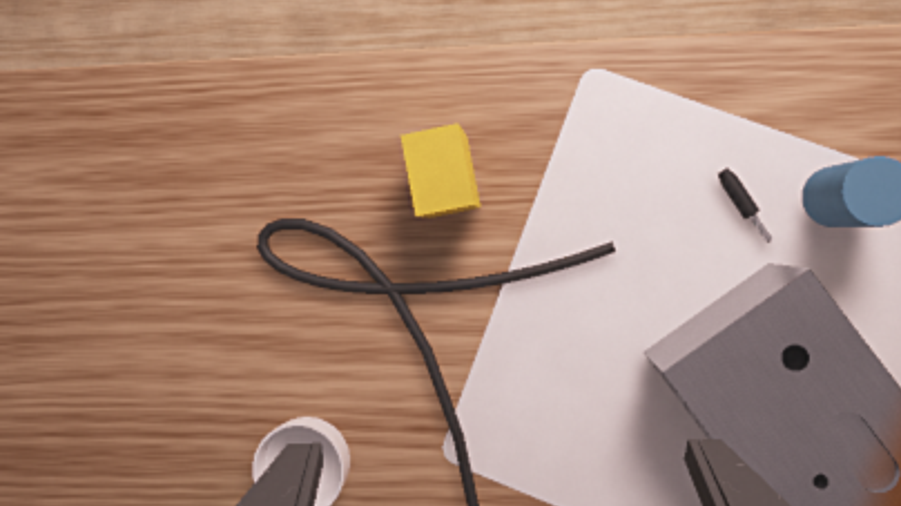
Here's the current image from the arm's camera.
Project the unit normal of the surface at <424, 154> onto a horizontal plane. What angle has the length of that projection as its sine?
0 degrees
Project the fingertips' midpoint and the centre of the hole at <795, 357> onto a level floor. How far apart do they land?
13.5 centimetres
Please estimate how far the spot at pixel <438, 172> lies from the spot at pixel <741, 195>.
17.0 centimetres
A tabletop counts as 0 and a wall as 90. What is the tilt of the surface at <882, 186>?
0 degrees
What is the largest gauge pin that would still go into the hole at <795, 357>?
1.3 centimetres
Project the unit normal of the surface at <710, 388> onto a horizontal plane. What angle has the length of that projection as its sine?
0 degrees
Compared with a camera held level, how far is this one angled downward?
83 degrees
